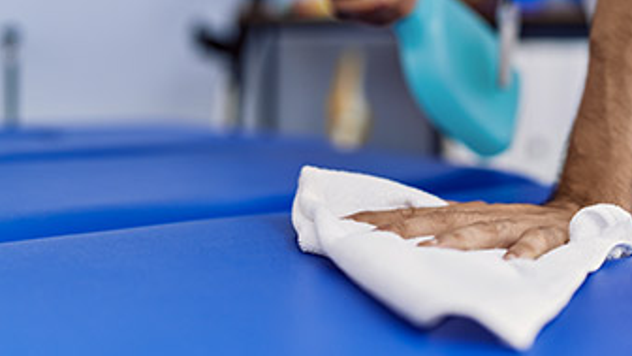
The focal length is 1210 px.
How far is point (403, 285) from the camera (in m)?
0.912
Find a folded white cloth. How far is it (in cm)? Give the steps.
Pixel: (446, 268)
Edge pixels: (292, 223), (631, 253)
Span in the image = sqrt((631 - 292)^2 + (253 - 223)^2) = 340 px
Actual span: about 27.0 cm
Distance from the camera = focal length * actual span / span in the image = 1210 * 27.0 / 340 = 96.1 cm
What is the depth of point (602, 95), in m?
1.255
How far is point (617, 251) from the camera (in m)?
1.113
